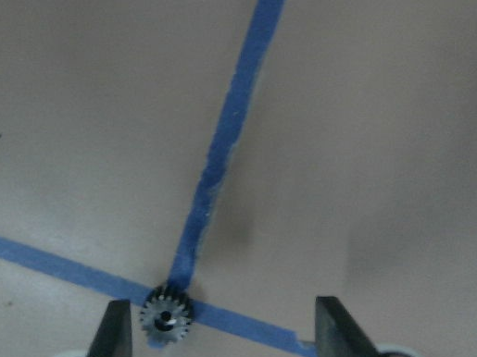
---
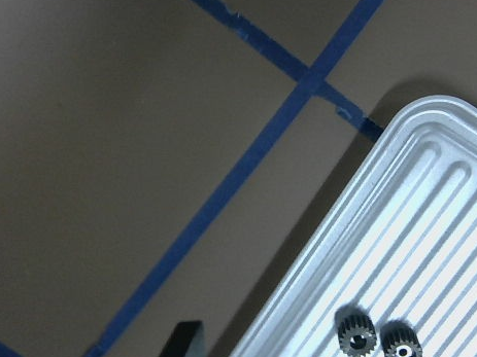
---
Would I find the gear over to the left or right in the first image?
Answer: Left
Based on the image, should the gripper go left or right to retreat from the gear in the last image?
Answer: Left
